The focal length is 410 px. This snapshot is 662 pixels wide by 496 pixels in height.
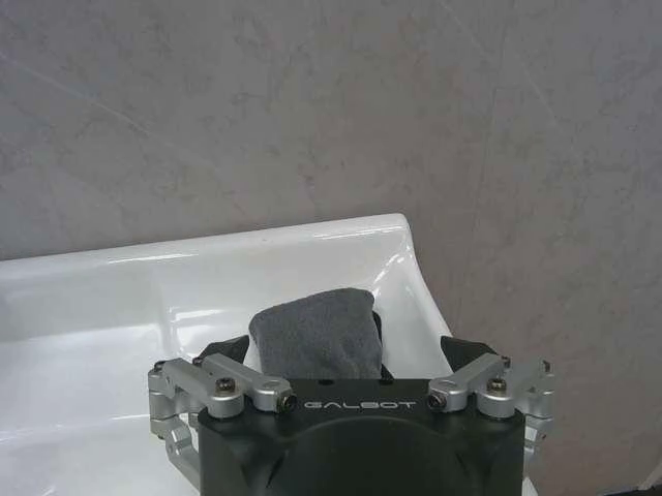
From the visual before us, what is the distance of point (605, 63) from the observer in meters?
0.33

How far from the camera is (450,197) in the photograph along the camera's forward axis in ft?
1.23

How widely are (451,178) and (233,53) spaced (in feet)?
0.69

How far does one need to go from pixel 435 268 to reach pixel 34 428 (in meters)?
0.37

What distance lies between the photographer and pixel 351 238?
1.137 feet

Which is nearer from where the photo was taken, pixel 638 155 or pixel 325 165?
pixel 325 165

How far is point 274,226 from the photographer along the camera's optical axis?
1.184ft

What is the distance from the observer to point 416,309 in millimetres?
309

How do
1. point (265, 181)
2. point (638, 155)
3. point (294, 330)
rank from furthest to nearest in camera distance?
point (638, 155)
point (265, 181)
point (294, 330)

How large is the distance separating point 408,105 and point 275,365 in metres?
0.22

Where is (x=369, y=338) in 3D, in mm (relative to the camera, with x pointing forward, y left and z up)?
(276, -30, -60)

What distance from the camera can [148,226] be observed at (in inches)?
13.46

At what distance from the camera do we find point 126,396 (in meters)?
0.31

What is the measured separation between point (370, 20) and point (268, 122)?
103 millimetres

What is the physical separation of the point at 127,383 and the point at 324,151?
24.3 cm

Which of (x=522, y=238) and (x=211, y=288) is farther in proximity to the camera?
(x=522, y=238)

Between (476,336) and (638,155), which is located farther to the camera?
(476,336)

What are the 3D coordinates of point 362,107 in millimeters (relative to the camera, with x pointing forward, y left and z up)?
(315, -29, 112)

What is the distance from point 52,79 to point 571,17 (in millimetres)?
377

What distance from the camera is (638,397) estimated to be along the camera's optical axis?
631mm

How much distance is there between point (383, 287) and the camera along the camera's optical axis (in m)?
0.34

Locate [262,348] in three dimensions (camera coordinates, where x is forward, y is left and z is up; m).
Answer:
(0.283, 0.044, -0.069)

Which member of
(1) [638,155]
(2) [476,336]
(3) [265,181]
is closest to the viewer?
(3) [265,181]
